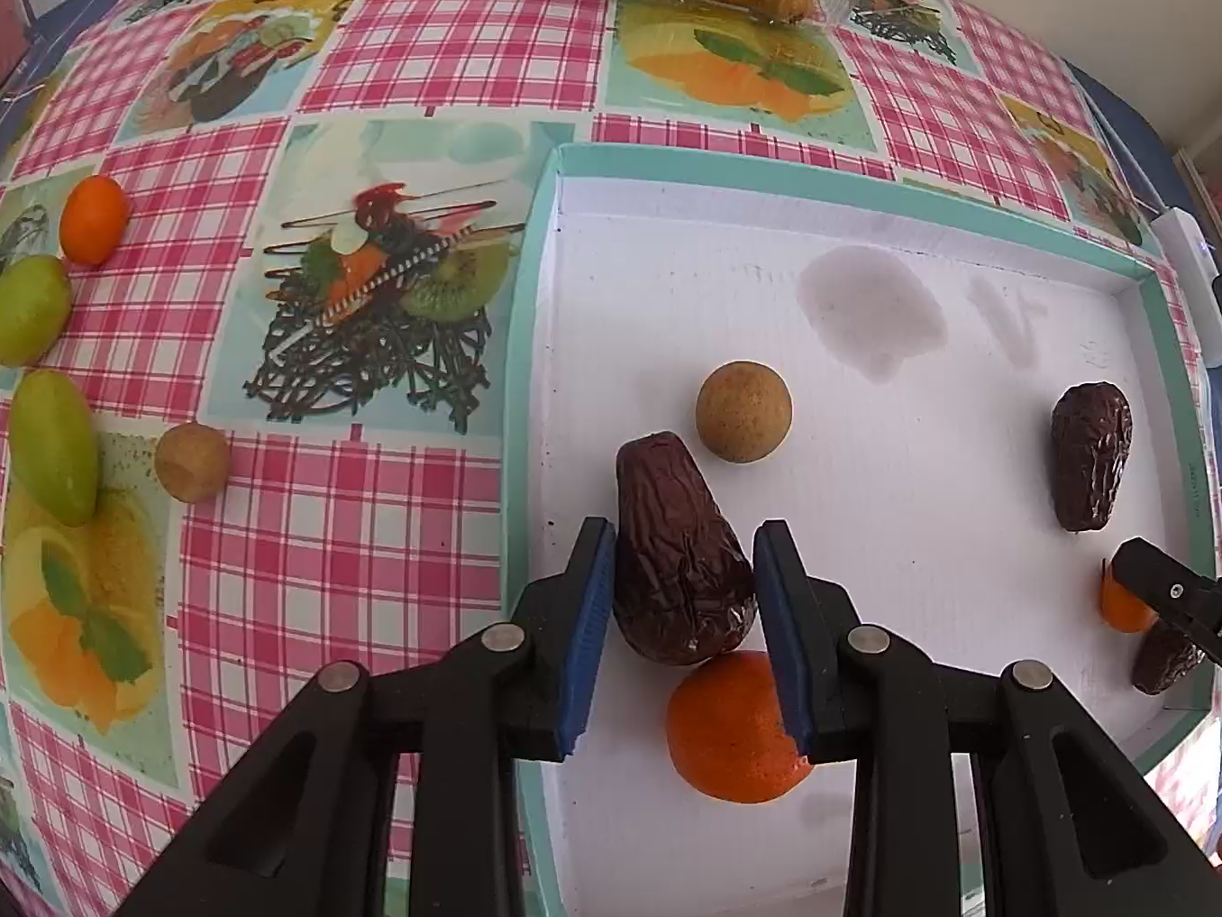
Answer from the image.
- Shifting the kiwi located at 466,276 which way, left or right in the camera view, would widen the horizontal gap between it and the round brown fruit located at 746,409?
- left
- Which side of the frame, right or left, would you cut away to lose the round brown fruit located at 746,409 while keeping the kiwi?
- right
